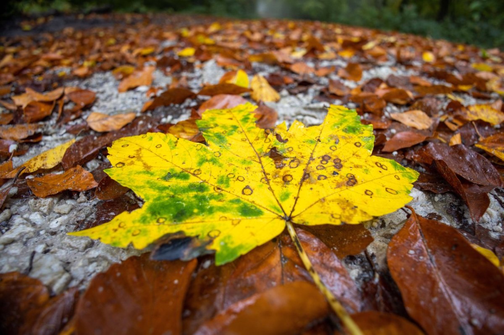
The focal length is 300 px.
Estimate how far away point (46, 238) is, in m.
0.152
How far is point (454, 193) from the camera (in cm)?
17.1
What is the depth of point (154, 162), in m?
0.155
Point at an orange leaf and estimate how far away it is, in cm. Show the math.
Position in the image: (62, 182)
Edge pixels: (28, 186), (93, 178)
Apparent span = sqrt((93 - 28)^2 + (186 - 178)^2) = 65 px
Real span: about 3.9 cm
Distance from the camera = focal length * real span / apparent span = 300 * 3.9 / 65 = 18.0 cm
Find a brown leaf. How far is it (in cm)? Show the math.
Position in the image: (264, 277)
Edge pixels: (187, 292), (340, 262)
Apparent span = sqrt((340 - 187)^2 + (292 - 262)^2) = 156 px
Real span: about 6.5 cm
Distance from the camera = focal length * real span / apparent span = 300 * 6.5 / 156 = 12.5 cm
